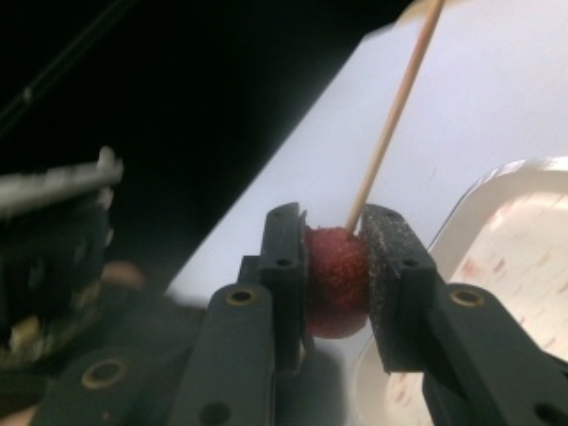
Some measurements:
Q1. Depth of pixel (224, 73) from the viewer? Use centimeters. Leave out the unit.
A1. 106.6

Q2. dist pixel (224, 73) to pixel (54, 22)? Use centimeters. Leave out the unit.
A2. 42.6

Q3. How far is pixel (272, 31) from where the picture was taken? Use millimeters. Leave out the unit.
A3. 1084

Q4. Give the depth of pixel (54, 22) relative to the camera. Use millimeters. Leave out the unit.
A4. 960

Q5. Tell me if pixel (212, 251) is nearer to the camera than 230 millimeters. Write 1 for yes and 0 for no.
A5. 0

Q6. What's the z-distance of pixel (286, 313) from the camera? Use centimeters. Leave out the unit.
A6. 7.6

